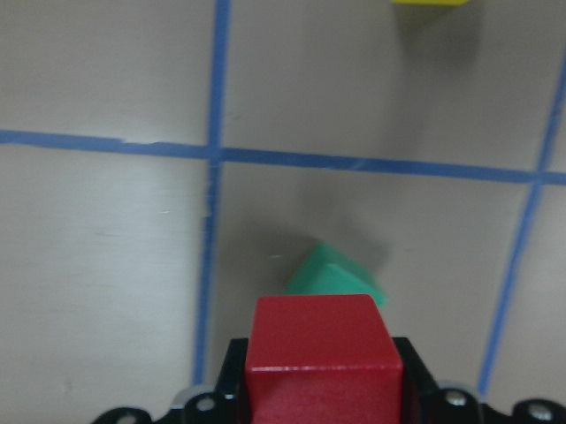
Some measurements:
> how far is it the surface at [477, 25] to the surface at [69, 357]
Use cm.
38.5 centimetres.
> What is the distance between the camera and the surface at [454, 227] (cm)?
30.9 centimetres.
> Camera distance of the surface at [30, 302] (cm)?
30.8 centimetres.
